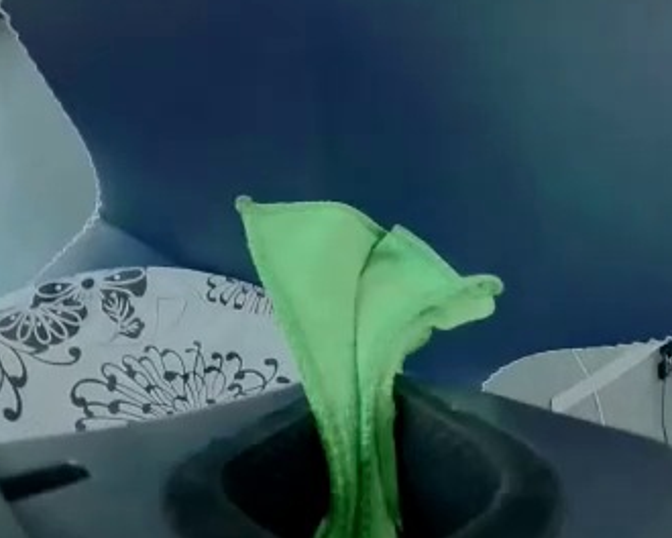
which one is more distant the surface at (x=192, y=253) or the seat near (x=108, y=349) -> The surface at (x=192, y=253).
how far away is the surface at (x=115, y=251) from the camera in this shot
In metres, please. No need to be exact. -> 0.22 metres.
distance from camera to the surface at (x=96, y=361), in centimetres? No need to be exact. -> 16 centimetres.
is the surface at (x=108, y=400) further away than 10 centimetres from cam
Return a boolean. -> True
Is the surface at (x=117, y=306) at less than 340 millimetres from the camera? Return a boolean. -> True
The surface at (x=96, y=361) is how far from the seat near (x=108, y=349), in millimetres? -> 10 millimetres.
